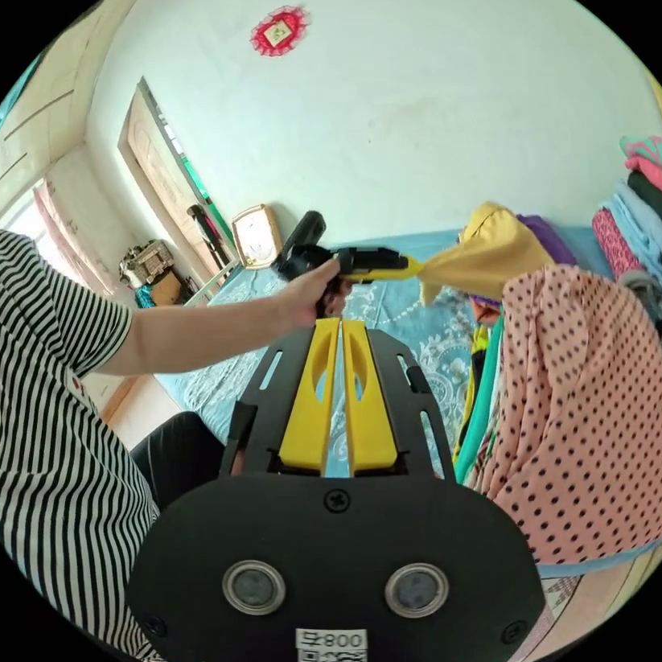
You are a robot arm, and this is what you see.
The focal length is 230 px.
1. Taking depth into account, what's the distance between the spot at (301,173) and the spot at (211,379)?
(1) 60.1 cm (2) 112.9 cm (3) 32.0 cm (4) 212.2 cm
2
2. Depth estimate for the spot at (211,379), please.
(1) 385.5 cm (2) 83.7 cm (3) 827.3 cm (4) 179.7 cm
2
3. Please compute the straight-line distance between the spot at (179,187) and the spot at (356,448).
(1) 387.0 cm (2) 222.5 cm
2
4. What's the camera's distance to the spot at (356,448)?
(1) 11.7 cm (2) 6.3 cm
2
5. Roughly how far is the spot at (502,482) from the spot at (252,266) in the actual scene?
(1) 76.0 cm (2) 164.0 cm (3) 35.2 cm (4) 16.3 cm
2
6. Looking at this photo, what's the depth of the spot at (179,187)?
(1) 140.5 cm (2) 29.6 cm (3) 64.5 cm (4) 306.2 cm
1
